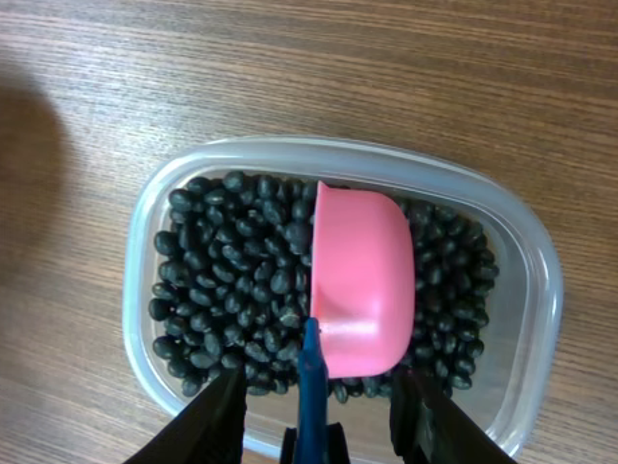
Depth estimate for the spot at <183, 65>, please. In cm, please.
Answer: 23.9 cm
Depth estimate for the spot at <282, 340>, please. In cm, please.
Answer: 18.0 cm
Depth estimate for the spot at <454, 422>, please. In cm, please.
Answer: 6.7 cm
